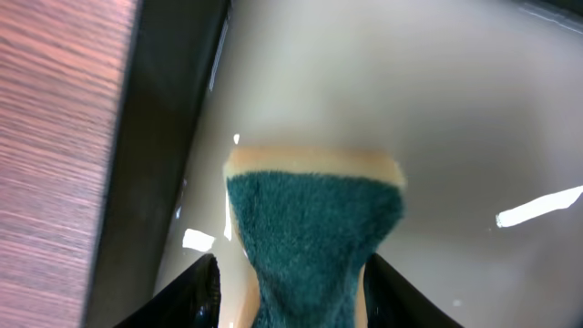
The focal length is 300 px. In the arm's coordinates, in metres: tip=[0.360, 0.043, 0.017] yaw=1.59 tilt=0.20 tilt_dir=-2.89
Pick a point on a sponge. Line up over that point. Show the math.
Sponge: at (316, 199)
Where the gripper would land: (288, 269)
Gap right in the image ≈ 0.007 m
Gap up in the image ≈ 0.025 m
Image right, in the arm's axes = (cos(yaw), sin(yaw)) = (cos(1.59), sin(1.59)) = (-0.019, 1.000)
Image up, in the arm's axes = (-sin(yaw), cos(yaw)) = (-1.000, -0.019)
Move = gap right · image right + gap up · image up = 0.007 · (-0.019, 1.000) + 0.025 · (-1.000, -0.019) = (-0.025, 0.007) m
Goal = tip + move = (0.360, 0.043) + (-0.025, 0.007) = (0.335, 0.050) m
Length of the move = √((-0.025)² + 0.007²) = 0.026 m
Lined up already (within 0.02 m)? 0.026 ≥ 0.02, so no
